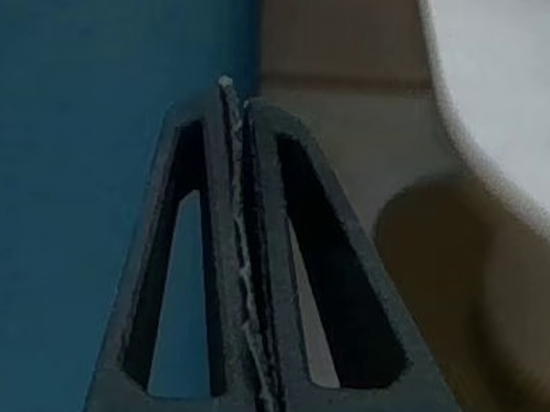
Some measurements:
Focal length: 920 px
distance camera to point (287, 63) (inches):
68.8
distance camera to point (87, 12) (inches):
39.3
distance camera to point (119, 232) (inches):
29.8
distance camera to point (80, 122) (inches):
33.7
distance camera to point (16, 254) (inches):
28.5
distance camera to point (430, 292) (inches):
52.7
